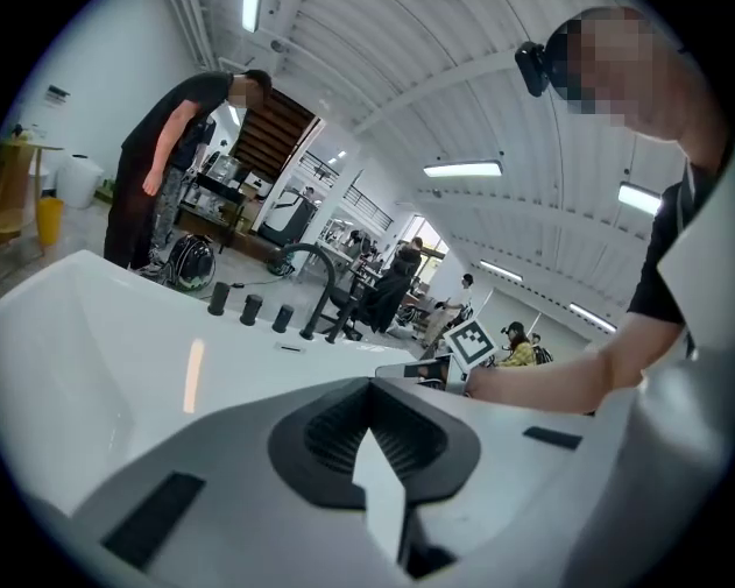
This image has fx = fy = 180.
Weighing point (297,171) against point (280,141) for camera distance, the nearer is point (280,141).
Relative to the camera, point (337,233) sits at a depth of four hundred five centimetres.
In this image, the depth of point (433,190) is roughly three hundred twenty-seven centimetres.
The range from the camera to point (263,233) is three hundred three centimetres.
